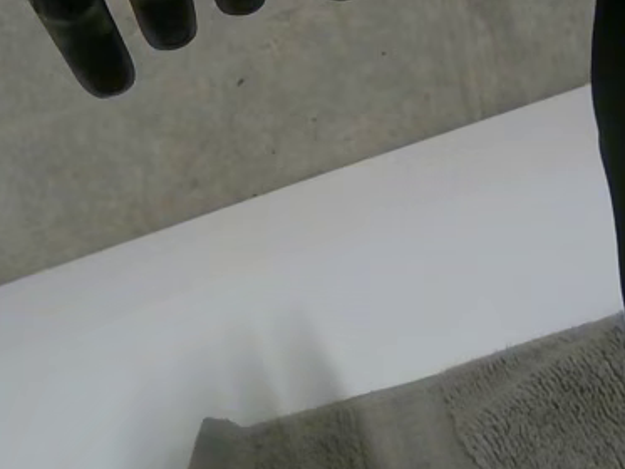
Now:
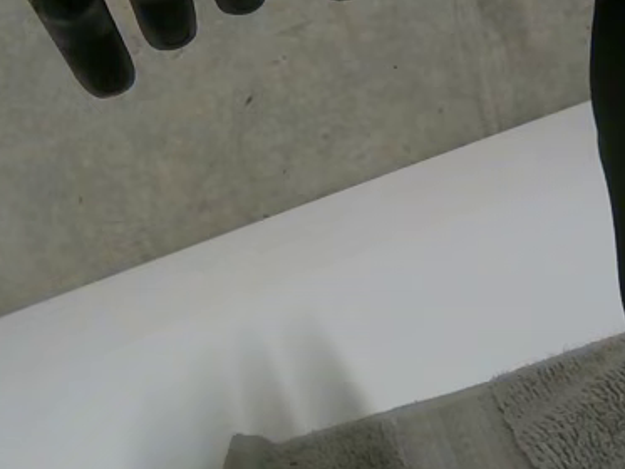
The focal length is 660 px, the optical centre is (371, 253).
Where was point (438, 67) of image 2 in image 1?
[425, 55]
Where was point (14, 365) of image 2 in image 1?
[12, 335]
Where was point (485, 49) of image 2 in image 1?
[471, 38]
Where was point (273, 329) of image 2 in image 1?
[260, 307]
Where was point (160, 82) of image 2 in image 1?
[154, 64]
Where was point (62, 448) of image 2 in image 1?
[61, 414]
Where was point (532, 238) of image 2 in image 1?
[505, 228]
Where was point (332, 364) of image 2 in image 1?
[314, 342]
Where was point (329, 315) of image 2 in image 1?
[312, 296]
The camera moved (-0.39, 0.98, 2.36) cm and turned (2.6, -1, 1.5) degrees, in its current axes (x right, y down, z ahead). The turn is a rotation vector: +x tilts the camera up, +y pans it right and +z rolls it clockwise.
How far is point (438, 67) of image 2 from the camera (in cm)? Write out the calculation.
Match in image 1: (425, 55)
Lens distortion: small
With the camera's turn undone = (425, 55) rotated by (-2.6, 1, -1.5) degrees = (431, 85)
Parallax in y = 85 - 67 = 18 px
Pixels from centre = 85 - 253 = -168 px
Depth = (focal length * move down - pixels from centre * move ahead) / parallax = (660 * 0.98 - (-168) * 2.36) / 18 = (646.8 - (-396.48)) / 18 = 1043.28 / 18 = 58.0 cm
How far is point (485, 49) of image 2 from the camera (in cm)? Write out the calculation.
Match in image 1: (471, 38)
Lens distortion: small
With the camera's turn undone = (471, 38) rotated by (-2.6, 1, -1.5) degrees = (476, 67)
Parallax in y = 67 - 49 = 18 px
Pixels from centre = 67 - 253 = -186 px
Depth = (focal length * move down - pixels from centre * move ahead) / parallax = (660 * 0.98 - (-186) * 2.36) / 18 = (646.8 - (-438.96)) / 18 = 1085.76 / 18 = 60.3 cm
